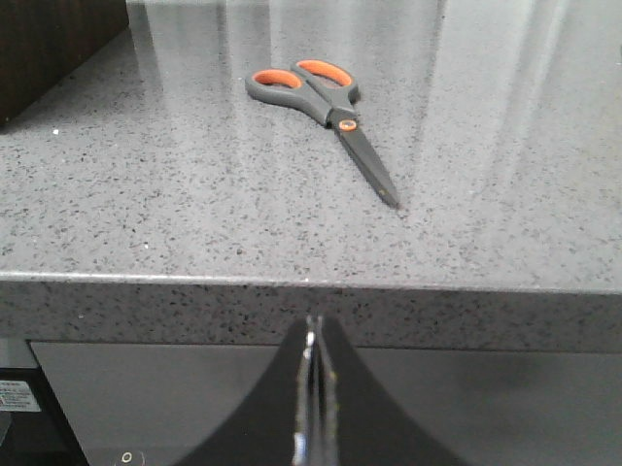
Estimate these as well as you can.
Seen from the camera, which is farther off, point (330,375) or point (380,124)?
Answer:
point (380,124)
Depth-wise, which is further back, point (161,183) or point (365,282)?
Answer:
point (161,183)
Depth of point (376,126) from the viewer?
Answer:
~12.5 inches
